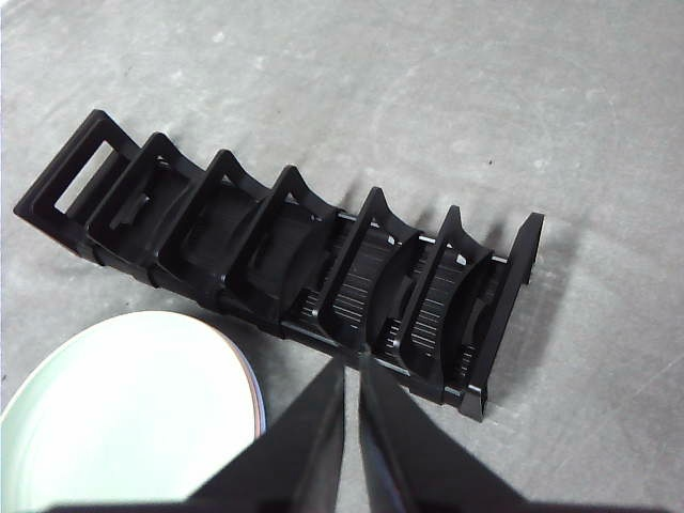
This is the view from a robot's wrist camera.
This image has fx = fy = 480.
Q: How far from the camera would you say the green plate at pixel 118,417 is in centimeters? Leave out the unit.
A: 37.2
Q: For this image, is the rack at pixel 289,267 less than 90 cm away from the camera?
A: yes
Q: For the log: distance between the rack at pixel 289,267 and the green plate at pixel 118,417 in centimeters? Leave out the unit.
A: 17.3
Q: Which object, point 227,490 or point 367,279, has more distance to the camera?
A: point 367,279
Q: For this image, determine the depth of point 301,378. Answer in centimeters. Leave out the unit.
A: 36.3
Q: How far into the scene is point 262,237, counting from the camera in centimeters? Leave out the unit.
A: 39.1
